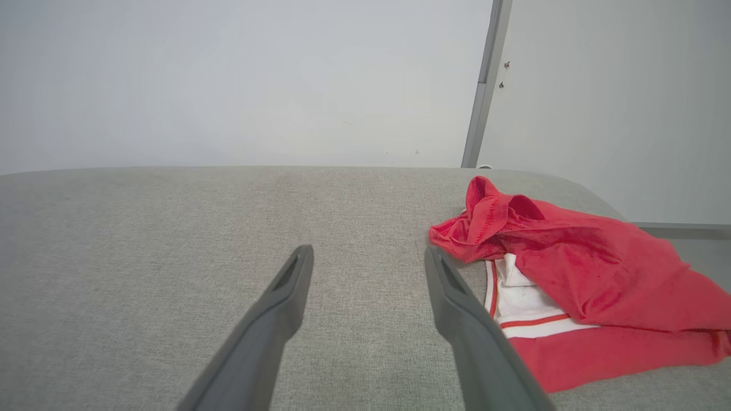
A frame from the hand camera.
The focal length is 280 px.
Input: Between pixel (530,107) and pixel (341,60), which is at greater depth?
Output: pixel (530,107)
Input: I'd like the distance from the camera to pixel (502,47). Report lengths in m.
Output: approximately 0.55 m
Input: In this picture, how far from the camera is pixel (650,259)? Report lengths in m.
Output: approximately 0.20 m
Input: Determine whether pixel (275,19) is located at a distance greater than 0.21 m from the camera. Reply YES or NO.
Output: YES
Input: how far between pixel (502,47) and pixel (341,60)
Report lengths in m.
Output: approximately 0.32 m
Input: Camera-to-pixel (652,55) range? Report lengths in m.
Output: approximately 0.57 m
